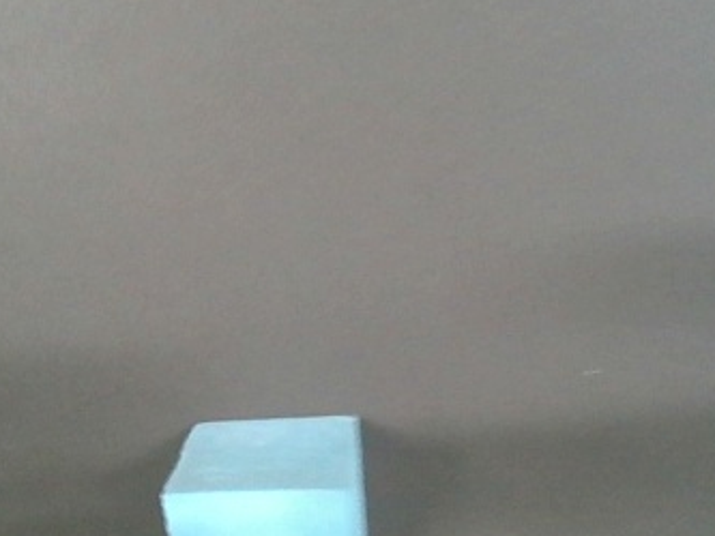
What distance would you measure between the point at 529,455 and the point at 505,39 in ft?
0.50

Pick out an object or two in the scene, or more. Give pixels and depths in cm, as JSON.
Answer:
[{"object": "blue block", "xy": [265, 532], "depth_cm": 25.7}]

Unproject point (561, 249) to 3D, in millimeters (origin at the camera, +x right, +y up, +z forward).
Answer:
(72, 6, 301)

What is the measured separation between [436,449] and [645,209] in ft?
0.38

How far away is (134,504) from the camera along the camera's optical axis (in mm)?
317

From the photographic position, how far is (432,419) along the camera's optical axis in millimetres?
313

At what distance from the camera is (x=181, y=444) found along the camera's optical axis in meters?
0.31

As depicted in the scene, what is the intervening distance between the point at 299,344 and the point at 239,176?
65 millimetres

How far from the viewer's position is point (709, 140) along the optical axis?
0.29 metres

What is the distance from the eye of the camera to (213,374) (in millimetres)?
307

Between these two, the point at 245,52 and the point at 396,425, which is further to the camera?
the point at 396,425

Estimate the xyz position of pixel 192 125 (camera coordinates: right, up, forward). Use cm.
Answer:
(-5.8, 5.0, 28.8)

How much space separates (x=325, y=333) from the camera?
30.6 centimetres

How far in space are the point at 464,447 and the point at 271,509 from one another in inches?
3.57

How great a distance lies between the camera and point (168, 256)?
0.977 feet

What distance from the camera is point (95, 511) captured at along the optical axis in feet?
1.04

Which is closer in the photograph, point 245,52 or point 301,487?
point 301,487

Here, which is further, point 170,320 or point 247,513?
point 170,320
